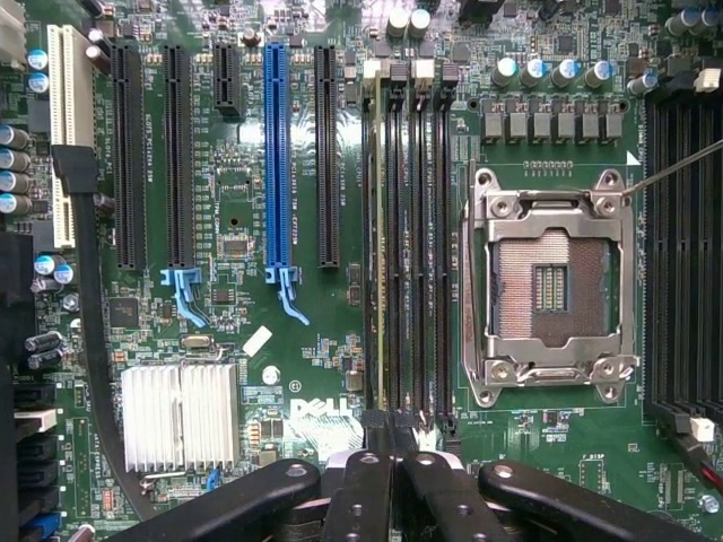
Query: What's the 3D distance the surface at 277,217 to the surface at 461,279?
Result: I get 82 millimeters.
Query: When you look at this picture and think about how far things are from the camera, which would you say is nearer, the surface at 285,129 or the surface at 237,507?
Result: The surface at 237,507 is closest.
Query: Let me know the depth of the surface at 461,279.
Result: The surface at 461,279 sits about 192 millimeters away.
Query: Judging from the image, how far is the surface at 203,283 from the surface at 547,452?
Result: Estimated: 168 millimeters.
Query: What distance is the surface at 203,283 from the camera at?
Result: Maybe 189 millimeters.
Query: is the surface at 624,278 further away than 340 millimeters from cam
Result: no
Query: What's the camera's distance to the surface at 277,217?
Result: That's 183 millimeters.
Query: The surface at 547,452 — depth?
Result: Its depth is about 197 millimeters.
